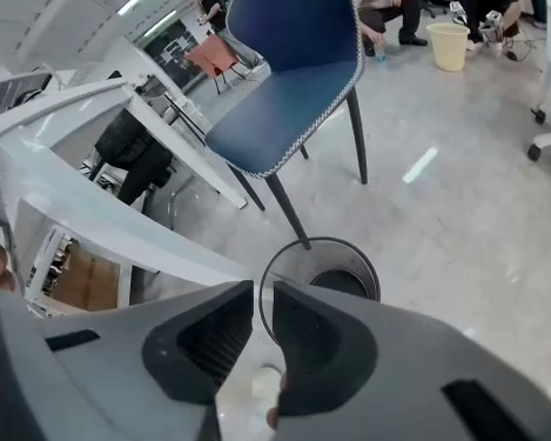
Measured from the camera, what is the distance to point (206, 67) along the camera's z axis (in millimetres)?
2090

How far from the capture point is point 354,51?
11.09 inches

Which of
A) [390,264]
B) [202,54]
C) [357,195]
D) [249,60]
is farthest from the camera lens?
[249,60]

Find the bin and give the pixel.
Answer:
(343,278)

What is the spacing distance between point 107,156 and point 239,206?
97.2 centimetres

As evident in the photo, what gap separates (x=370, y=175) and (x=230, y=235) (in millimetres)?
689

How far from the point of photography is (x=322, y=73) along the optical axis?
35.7cm

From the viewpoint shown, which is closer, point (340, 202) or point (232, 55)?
point (340, 202)

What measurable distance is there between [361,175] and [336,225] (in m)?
0.208

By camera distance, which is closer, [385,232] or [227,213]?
[385,232]

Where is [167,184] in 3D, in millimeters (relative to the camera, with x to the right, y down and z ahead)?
(-1107, -351, 1592)

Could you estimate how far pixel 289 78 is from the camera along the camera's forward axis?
1.414 ft

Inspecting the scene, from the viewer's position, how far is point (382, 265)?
51.1cm

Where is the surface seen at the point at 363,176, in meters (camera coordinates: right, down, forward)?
(0.332, -0.155, 0.615)

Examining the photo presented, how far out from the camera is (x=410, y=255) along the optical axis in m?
0.480

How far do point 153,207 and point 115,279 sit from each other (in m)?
0.843

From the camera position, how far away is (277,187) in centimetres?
38.6

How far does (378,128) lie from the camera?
715 mm
